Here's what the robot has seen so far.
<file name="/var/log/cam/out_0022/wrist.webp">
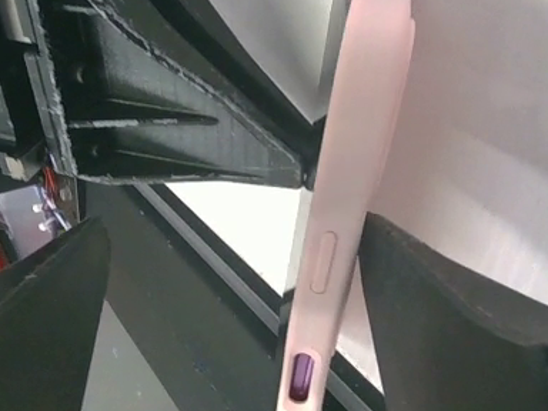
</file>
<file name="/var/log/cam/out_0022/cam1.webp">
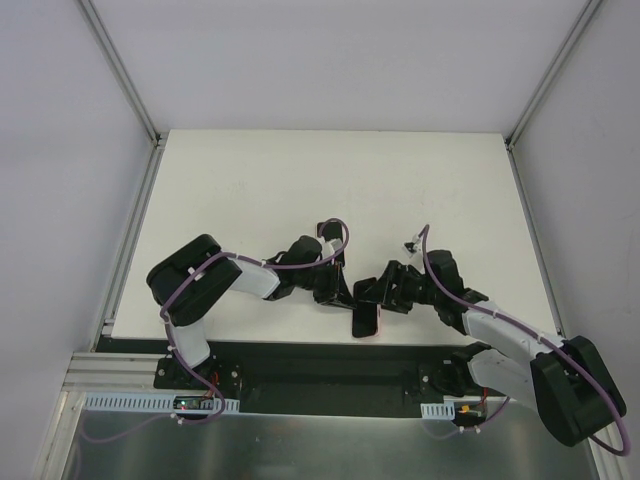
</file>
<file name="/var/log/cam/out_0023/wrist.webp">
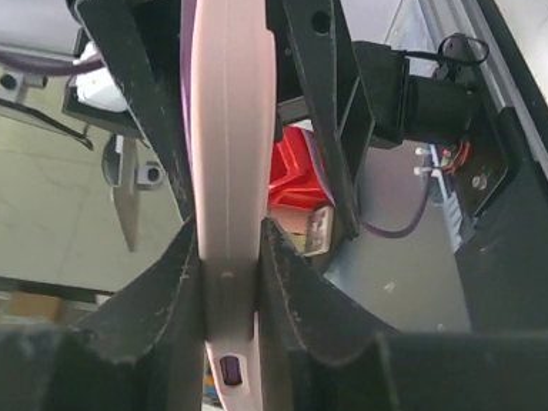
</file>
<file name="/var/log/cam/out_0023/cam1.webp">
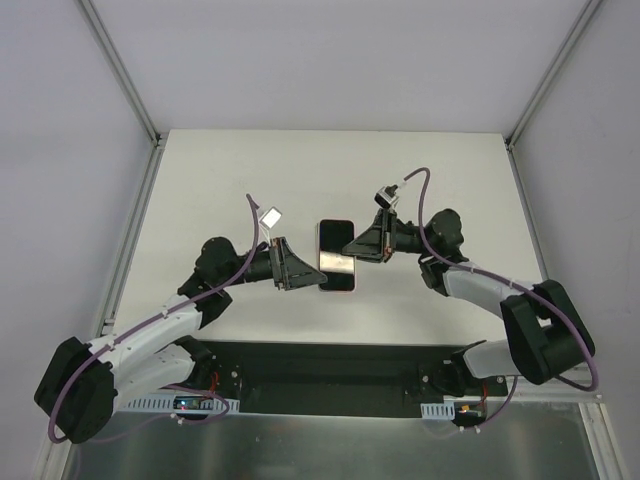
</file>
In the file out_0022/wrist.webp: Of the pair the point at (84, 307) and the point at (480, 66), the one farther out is the point at (480, 66).
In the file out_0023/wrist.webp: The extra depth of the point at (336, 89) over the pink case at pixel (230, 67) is 5.6 inches.
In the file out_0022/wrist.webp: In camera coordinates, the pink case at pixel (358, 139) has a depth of 4.4 inches.
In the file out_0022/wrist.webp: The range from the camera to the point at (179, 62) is 6.3 inches.
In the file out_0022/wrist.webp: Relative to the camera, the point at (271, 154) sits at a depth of 7.0 inches.
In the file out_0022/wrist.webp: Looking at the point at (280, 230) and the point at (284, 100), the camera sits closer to the point at (284, 100).
